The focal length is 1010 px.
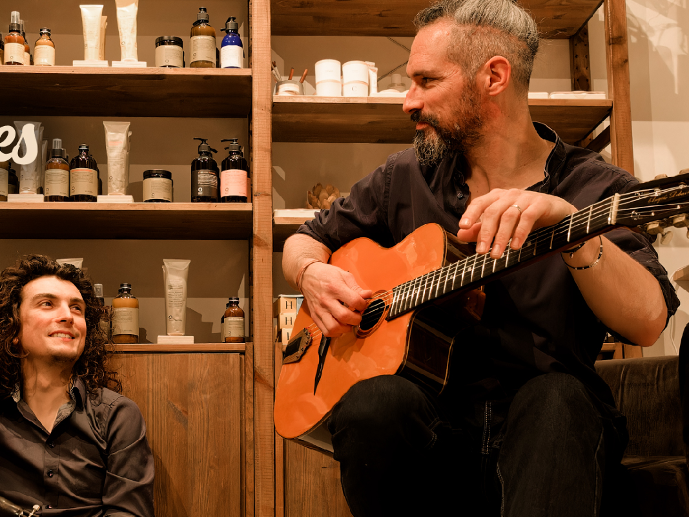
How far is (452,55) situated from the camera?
185 cm

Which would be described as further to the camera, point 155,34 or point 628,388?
point 155,34

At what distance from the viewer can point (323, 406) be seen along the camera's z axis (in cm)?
168

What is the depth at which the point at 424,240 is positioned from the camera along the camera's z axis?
1702 mm

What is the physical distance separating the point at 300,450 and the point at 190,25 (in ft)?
4.87

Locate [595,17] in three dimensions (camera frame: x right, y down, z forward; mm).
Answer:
(835, -811, 3521)

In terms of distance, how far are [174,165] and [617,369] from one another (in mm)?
1712

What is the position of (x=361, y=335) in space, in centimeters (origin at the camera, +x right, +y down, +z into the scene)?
(3, 13, 168)

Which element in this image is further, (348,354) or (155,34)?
(155,34)

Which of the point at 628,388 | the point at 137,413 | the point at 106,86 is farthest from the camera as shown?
the point at 106,86

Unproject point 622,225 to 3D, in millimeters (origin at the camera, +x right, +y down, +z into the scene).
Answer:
(352, -43, 1347)

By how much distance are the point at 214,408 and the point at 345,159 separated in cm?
104

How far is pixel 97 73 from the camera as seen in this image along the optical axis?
114 inches

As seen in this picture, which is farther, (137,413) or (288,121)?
(288,121)

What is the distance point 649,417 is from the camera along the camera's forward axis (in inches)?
79.7

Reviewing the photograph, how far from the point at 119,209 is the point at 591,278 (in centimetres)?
166

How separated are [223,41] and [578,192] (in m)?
1.56

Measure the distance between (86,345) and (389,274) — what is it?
1.15 metres

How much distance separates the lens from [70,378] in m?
2.51

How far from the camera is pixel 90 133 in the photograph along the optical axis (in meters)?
3.25

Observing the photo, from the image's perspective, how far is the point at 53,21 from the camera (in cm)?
328

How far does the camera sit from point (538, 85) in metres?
3.51

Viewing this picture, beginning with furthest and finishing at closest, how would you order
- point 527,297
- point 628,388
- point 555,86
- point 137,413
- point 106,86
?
point 555,86
point 106,86
point 137,413
point 628,388
point 527,297
